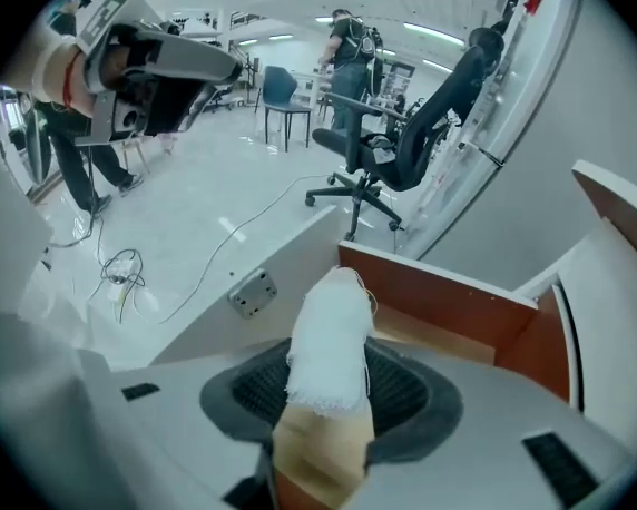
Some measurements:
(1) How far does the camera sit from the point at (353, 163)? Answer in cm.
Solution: 67.5 cm
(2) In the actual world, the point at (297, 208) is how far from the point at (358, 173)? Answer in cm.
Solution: 79.4 cm
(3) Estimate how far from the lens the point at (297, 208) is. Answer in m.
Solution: 1.035 m
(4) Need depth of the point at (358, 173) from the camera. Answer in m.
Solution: 1.443 m
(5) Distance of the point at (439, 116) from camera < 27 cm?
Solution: nope
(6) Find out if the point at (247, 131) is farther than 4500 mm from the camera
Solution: nope
